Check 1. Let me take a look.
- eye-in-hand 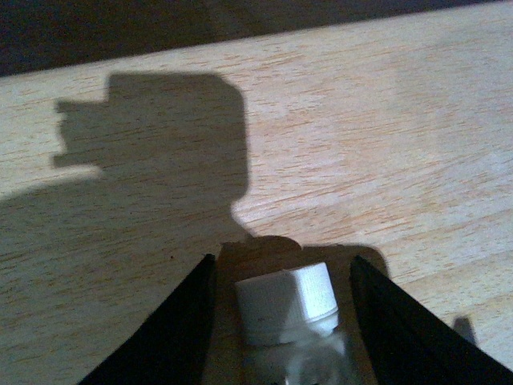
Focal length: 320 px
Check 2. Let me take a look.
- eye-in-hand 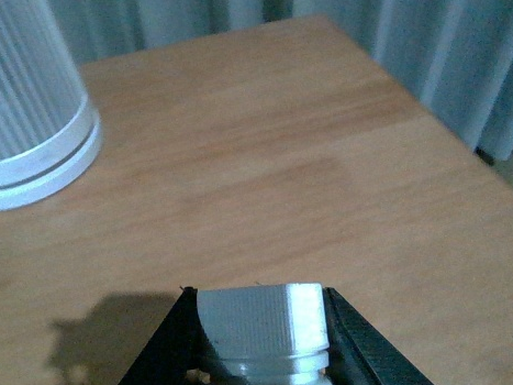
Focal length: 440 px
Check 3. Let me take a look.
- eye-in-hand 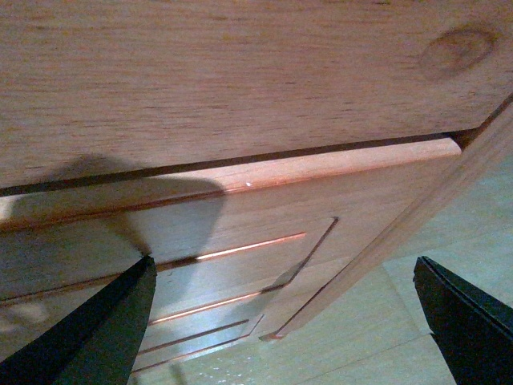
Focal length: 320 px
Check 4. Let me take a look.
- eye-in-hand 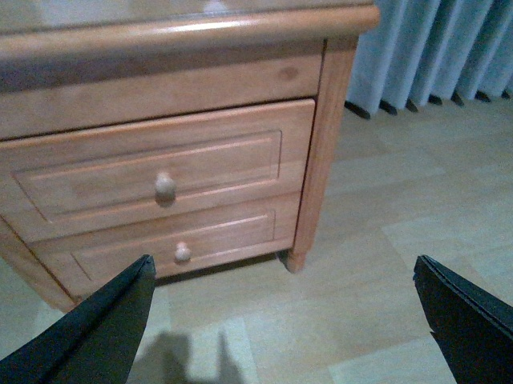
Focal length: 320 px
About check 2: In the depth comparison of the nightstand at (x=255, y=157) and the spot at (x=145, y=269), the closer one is the spot at (x=145, y=269).
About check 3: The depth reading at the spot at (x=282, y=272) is 15.7 cm.
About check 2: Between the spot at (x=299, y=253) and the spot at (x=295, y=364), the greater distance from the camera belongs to the spot at (x=299, y=253).
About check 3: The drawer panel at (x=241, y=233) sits 10.6 cm from the camera.
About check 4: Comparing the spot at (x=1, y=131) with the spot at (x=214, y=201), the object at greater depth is the spot at (x=214, y=201).
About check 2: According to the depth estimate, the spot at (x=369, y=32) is 68.7 cm from the camera.
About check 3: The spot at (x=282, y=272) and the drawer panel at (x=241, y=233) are 6.0 cm apart.
